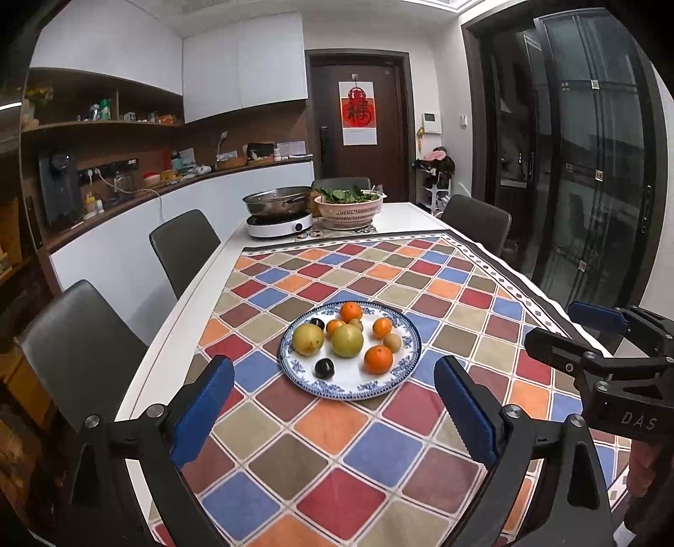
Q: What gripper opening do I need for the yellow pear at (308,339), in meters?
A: 0.045m
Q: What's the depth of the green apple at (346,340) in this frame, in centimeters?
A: 36.3cm
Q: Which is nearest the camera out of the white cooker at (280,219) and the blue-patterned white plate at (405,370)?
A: the blue-patterned white plate
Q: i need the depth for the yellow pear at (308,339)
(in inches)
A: 14.4in
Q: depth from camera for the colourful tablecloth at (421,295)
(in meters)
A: 0.511m
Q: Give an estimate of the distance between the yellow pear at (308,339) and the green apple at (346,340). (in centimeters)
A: 5.4cm
